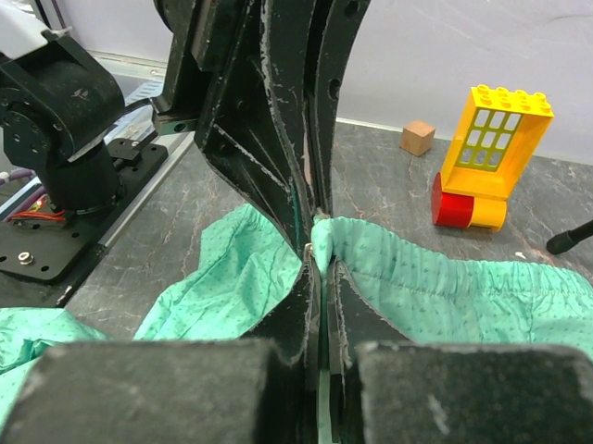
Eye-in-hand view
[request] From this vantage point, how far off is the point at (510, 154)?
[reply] 350 mm
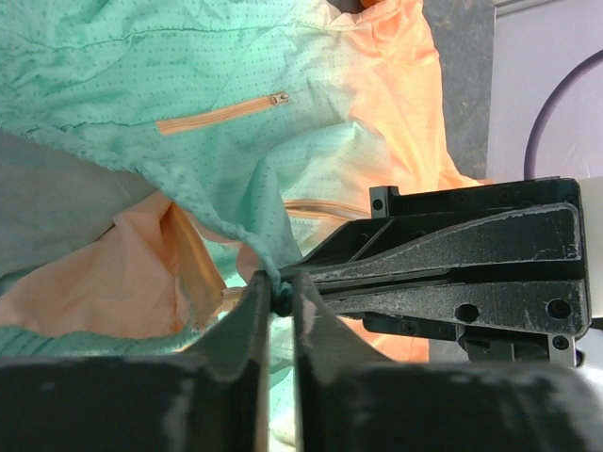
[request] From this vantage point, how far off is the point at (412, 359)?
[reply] 575 mm
